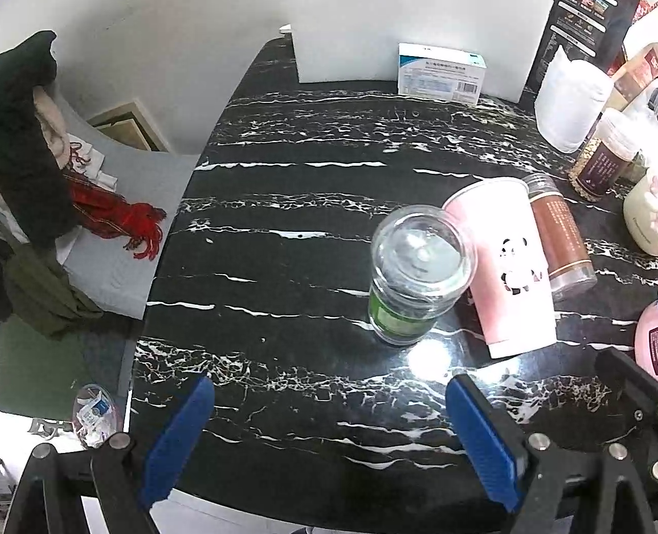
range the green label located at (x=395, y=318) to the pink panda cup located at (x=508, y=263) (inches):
4
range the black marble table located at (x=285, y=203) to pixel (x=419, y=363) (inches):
9
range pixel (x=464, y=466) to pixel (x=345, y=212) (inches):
11
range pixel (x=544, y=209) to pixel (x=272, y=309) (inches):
11
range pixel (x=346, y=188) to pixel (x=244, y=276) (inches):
6
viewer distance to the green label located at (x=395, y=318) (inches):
7
